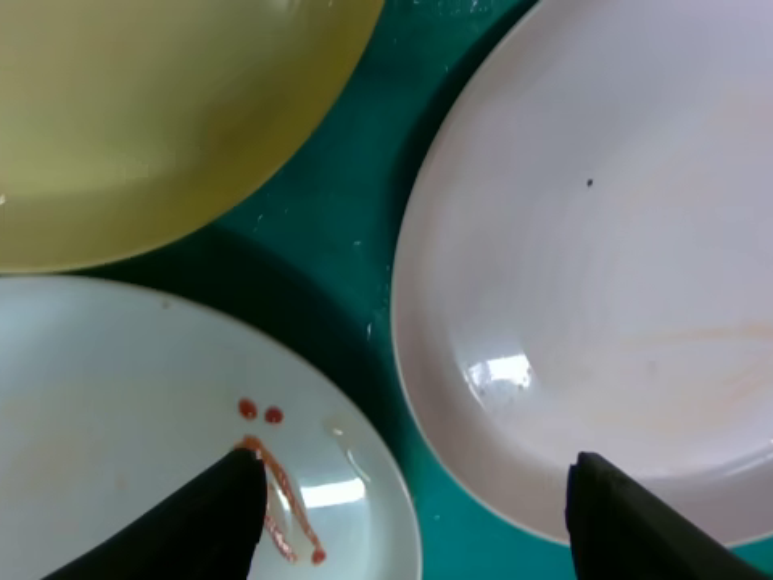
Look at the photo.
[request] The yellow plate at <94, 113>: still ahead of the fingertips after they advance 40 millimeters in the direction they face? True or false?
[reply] True
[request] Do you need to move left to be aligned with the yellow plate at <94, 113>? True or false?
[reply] True
